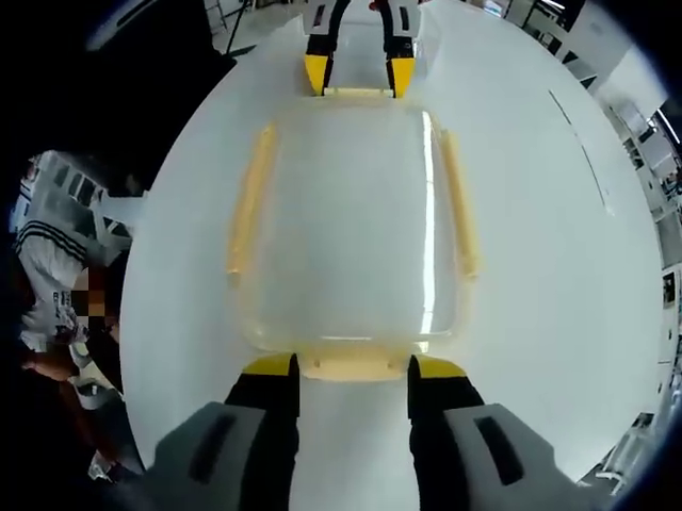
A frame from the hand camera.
How far away does the surface at 343,115 sit from the point where this was shot?
A: 3.1 in
B: 1.5 in
C: 14.2 in
D: 6.7 in
Answer: D
Quick check: how far is the surface at 517,402 from the surface at 343,115?
A: 11.1 in
B: 36.5 in
C: 20.1 in
Answer: A
Tell me the distance from the camera to the surface at 492,378.
A: 3.3 in
B: 4.7 in
C: 6.7 in
D: 9.5 in
Answer: B
Find the depth of the surface at 325,407.
A: 2.4 in
B: 0.6 in
C: 4.6 in
D: 1.2 in
Answer: C
Estimate, in the real 3D scene, the distance from the surface at 197,244 to the surface at 466,183.
A: 8.4 in
B: 20.1 in
C: 5.4 in
D: 13.0 in
Answer: A
